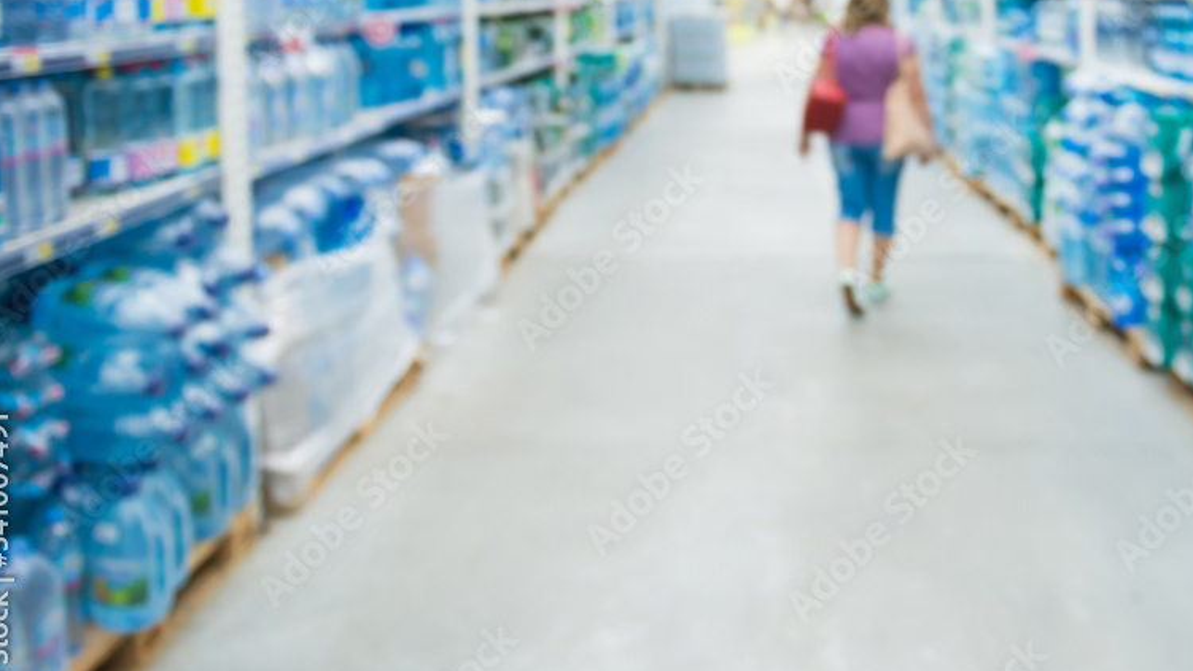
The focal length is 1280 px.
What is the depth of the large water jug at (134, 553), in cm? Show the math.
Endpoints: (126, 494), (134, 632)
Actual span: about 30.9 cm
Span in pixels = sqrt((134 - 126)^2 + (632 - 494)^2) = 138 px
Depth = focal length * actual span / span in pixels = 1280 * 30.9 / 138 = 286.6 cm
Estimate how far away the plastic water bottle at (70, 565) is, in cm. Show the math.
Endpoints: (37, 512), (82, 643)
Actual span: about 29.8 cm
Span in pixels = sqrt((82 - 37)^2 + (643 - 512)^2) = 139 px
Depth = focal length * actual span / span in pixels = 1280 * 29.8 / 139 = 274.4 cm
